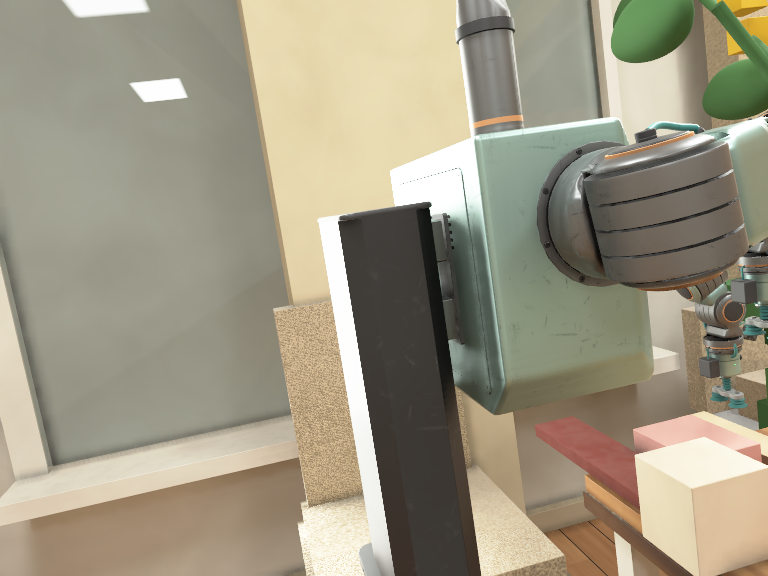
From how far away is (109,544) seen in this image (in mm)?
2128

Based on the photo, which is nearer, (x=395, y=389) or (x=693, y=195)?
(x=693, y=195)

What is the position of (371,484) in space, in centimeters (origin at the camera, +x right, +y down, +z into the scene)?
(-1.4, 22.2, 69.6)

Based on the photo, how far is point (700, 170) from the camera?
16.74 inches

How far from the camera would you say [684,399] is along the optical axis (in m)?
2.586

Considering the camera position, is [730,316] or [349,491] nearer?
[730,316]

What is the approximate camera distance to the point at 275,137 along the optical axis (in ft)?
5.689

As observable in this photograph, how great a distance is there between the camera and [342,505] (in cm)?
181.5

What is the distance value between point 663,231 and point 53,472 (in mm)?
2116

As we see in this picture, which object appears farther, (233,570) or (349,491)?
(233,570)

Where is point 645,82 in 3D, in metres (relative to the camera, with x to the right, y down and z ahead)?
(1.024, -0.805, 2.409)

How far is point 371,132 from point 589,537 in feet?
5.693

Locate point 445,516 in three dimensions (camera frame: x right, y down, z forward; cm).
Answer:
(6.3, 23.2, 62.6)

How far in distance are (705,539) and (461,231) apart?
2.012ft

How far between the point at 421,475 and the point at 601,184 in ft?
1.091

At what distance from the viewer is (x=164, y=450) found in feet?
6.721

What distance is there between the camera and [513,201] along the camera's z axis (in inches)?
21.30

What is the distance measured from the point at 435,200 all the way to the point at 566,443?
2.805 feet

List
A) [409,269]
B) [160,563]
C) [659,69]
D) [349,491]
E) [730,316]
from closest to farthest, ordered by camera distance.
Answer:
[409,269] < [730,316] < [349,491] < [160,563] < [659,69]

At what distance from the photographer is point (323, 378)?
1.804 metres

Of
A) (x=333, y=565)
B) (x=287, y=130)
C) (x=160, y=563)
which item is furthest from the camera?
(x=160, y=563)

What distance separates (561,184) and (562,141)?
4.4cm

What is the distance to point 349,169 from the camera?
5.867ft
